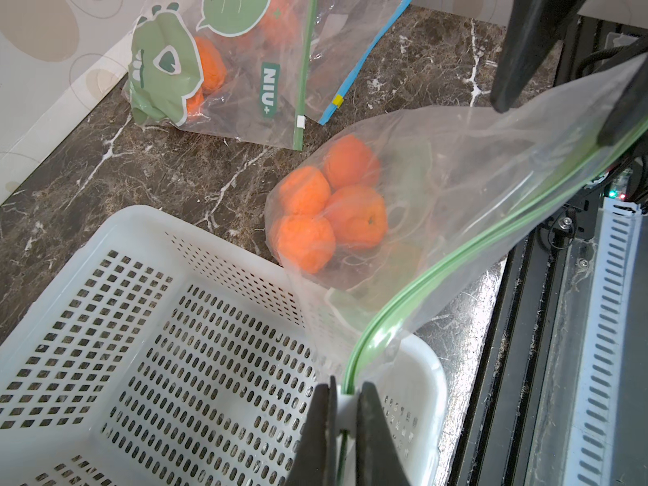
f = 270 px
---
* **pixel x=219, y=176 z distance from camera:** 0.423 m.
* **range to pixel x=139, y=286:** 0.325 m.
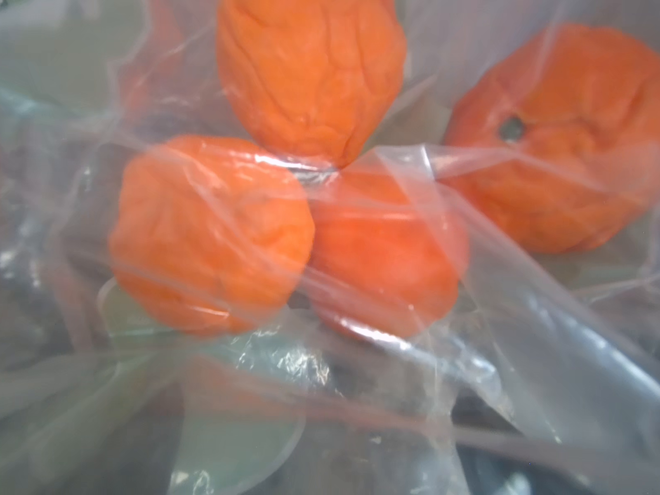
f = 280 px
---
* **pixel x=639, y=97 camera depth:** 0.092 m.
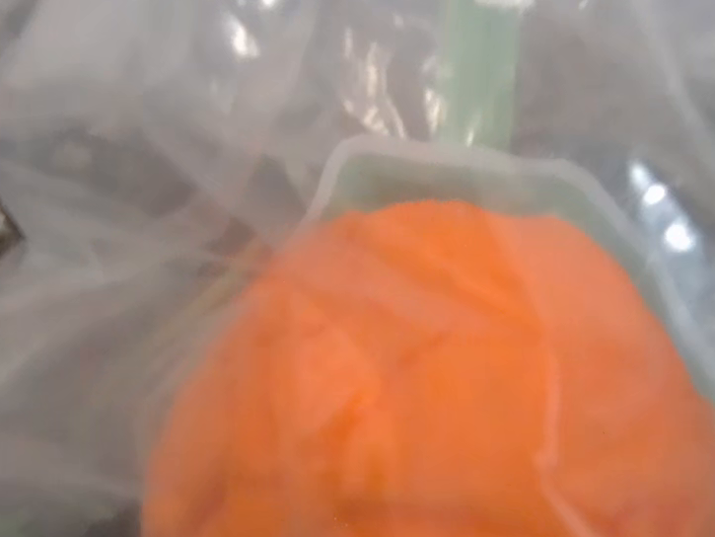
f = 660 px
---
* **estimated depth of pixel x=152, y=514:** 0.089 m.
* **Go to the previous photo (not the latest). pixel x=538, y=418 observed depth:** 0.139 m.
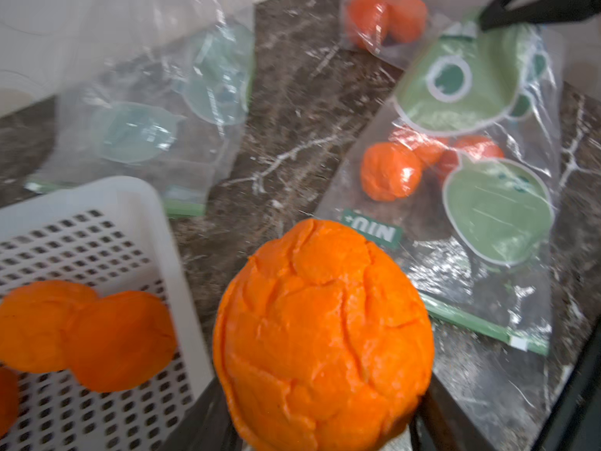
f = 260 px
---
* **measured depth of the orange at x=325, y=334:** 0.066 m.
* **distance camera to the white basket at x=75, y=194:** 0.218 m.
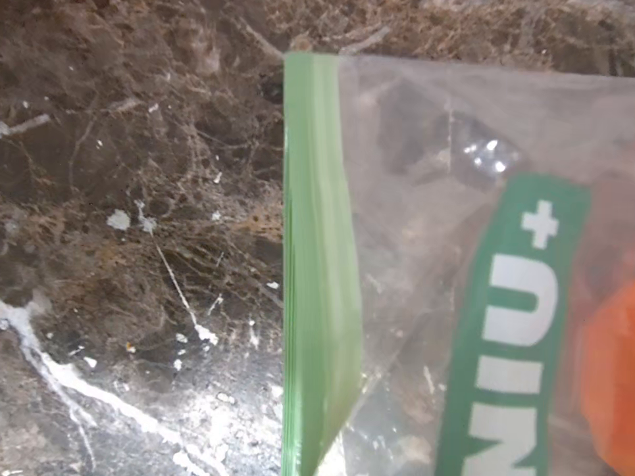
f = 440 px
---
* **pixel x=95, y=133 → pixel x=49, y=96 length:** 0.024 m.
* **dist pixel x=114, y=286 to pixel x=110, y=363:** 0.030 m.
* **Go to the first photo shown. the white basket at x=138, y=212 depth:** 0.286 m.
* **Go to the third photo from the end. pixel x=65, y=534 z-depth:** 0.123 m.
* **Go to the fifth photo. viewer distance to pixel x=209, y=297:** 0.175 m.
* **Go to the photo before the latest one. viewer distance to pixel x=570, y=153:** 0.350 m.
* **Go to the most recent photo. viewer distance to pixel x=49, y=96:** 0.180 m.
